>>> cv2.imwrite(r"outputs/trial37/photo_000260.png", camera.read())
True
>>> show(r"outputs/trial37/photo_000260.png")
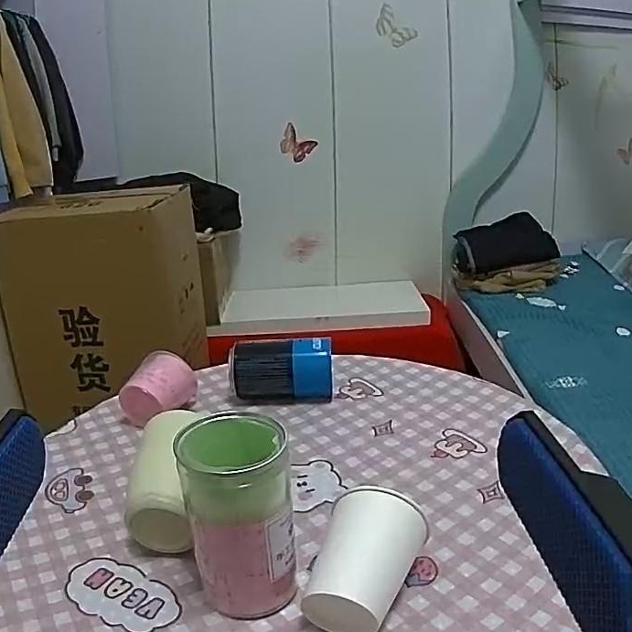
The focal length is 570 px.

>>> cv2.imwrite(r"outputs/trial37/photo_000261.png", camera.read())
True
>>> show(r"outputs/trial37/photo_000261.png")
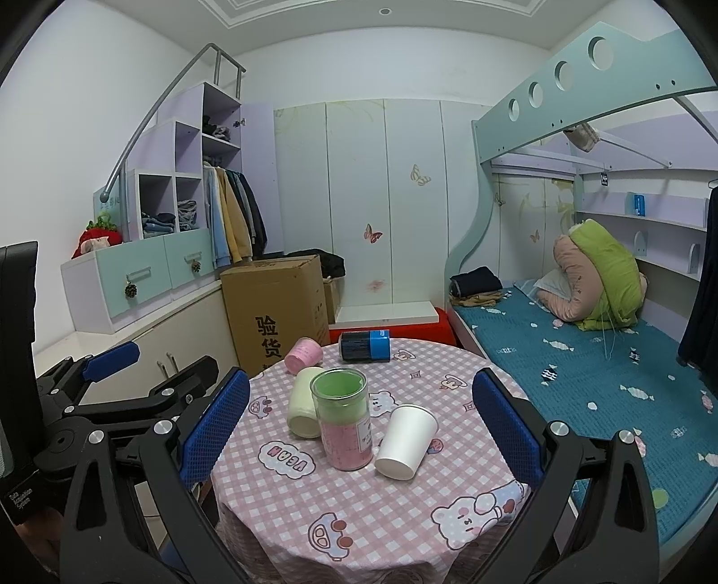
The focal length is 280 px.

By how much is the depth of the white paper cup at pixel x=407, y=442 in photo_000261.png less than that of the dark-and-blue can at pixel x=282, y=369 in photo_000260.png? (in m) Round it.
0.30 metres.

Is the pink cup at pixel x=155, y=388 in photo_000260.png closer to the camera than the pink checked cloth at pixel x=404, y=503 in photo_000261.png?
No.

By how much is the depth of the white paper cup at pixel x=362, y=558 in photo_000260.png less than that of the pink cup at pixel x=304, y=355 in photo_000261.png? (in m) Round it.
0.26 metres.

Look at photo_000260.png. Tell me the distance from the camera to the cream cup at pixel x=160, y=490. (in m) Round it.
About 0.38 metres.

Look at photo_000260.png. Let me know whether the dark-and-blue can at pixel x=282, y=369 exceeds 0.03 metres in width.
Yes.

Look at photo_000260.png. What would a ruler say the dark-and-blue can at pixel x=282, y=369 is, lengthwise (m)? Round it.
About 0.11 metres.

